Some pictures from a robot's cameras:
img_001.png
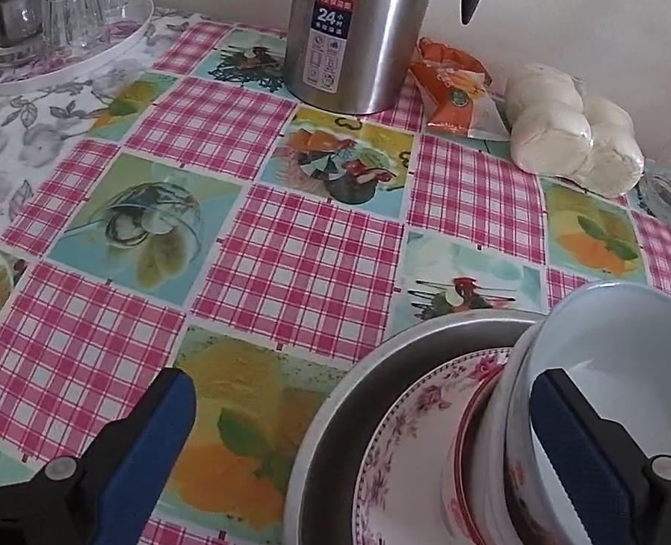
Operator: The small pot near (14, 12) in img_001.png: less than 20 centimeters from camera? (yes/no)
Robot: no
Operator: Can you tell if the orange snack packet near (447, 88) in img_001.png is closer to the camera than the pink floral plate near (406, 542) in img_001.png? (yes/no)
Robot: no
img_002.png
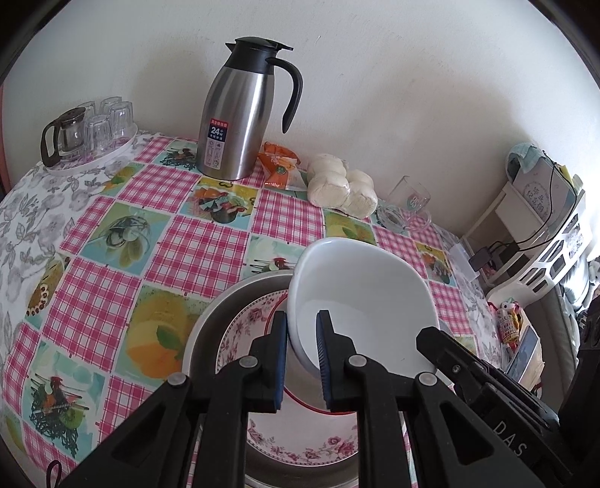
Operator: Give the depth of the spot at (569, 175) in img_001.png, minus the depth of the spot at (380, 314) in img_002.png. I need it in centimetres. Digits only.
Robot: 23.7
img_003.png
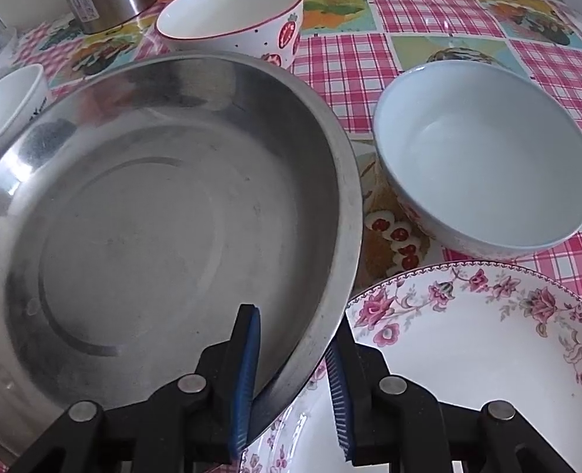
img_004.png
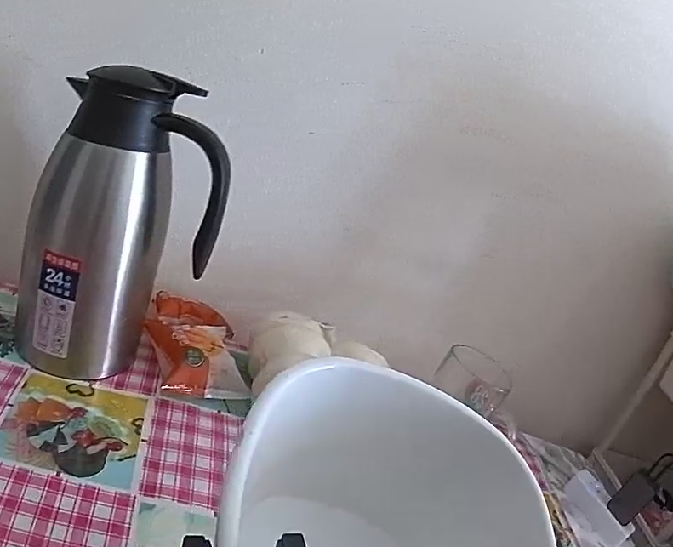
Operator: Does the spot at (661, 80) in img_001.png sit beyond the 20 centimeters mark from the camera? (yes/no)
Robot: yes
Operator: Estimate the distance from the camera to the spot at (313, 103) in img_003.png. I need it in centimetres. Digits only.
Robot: 15.2
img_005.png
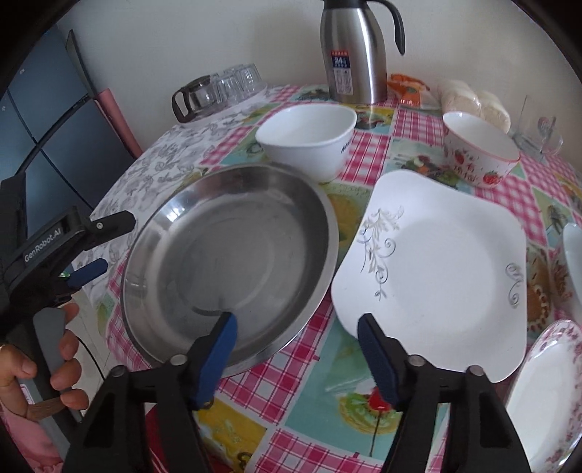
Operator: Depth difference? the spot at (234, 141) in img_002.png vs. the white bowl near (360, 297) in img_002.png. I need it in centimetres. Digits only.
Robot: 19.2
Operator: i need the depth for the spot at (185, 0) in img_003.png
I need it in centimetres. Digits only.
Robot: 24.2
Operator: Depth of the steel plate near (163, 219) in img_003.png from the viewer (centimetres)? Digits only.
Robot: 17.4
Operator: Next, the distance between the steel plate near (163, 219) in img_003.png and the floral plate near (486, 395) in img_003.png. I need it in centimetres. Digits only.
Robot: 17.7
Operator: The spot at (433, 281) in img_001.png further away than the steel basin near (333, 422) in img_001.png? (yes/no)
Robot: yes
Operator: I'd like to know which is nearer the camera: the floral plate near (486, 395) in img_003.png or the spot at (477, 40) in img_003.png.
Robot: floral plate near (486, 395) in img_003.png
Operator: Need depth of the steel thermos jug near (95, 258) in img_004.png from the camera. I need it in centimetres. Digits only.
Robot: 39.1
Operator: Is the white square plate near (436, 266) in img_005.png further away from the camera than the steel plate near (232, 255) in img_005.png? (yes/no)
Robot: no
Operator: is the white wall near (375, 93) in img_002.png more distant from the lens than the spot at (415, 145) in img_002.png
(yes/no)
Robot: no
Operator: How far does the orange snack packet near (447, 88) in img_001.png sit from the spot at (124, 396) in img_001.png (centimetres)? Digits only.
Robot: 37.8
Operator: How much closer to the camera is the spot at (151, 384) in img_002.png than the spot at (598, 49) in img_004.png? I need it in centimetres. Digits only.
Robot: 40.9
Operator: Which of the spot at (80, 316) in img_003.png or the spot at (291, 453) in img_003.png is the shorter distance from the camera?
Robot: spot at (291, 453) in img_003.png
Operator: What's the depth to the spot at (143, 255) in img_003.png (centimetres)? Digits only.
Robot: 16.6
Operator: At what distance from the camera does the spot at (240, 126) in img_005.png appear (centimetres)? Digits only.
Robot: 38.8
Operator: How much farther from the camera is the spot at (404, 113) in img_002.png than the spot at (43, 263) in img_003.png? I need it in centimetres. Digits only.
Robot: 29.0
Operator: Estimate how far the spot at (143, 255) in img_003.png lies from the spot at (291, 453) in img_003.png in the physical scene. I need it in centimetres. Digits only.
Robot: 11.4
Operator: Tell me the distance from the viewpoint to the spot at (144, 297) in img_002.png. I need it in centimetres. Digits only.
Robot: 22.4
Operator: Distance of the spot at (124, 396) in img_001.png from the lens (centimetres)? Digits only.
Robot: 24.2
